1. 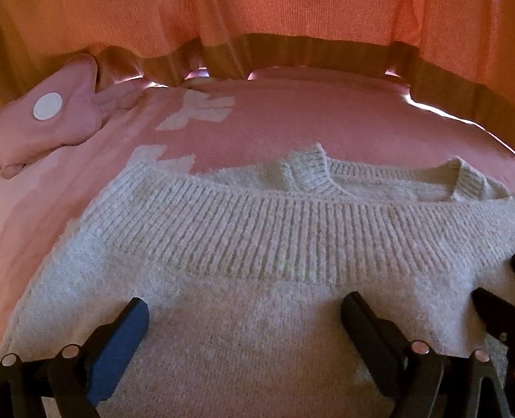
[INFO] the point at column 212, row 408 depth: 0.074 metres
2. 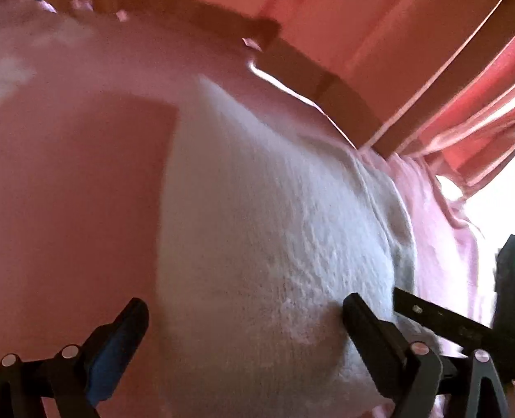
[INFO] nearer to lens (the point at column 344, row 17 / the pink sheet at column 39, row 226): The pink sheet at column 39, row 226
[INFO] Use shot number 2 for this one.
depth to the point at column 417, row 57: 0.285 metres
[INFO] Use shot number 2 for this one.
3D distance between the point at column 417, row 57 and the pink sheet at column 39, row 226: 0.491 metres
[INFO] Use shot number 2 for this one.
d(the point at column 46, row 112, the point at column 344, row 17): 0.405 metres
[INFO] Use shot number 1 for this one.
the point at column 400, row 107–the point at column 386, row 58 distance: 0.098 metres
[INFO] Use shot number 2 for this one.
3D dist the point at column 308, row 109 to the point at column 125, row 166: 0.324 metres
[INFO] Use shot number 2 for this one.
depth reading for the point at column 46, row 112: 0.158 metres
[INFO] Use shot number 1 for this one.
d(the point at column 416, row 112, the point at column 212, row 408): 0.383 metres
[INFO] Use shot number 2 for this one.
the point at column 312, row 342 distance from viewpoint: 0.111 metres
